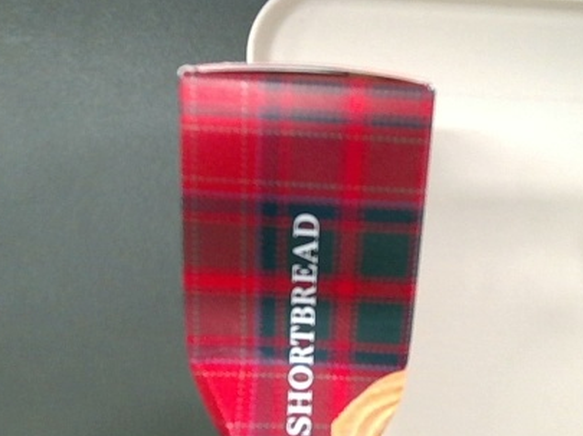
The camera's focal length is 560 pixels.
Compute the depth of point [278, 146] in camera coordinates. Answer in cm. 9.0 cm
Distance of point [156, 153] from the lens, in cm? 27.9 cm
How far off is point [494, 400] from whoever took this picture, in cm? 29.6 cm
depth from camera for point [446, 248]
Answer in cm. 28.5 cm
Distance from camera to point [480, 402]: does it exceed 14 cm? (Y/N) Y
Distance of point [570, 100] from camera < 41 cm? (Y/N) Y
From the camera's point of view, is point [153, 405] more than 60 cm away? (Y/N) N
